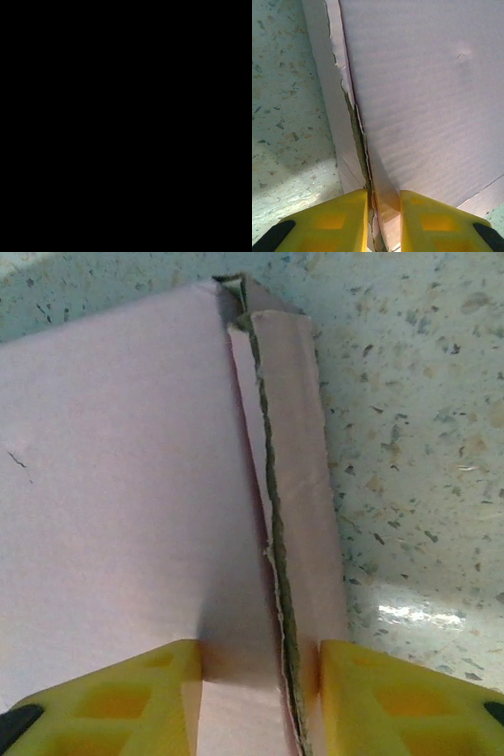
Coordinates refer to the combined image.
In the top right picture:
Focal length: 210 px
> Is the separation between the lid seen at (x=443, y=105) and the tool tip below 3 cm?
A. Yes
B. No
B
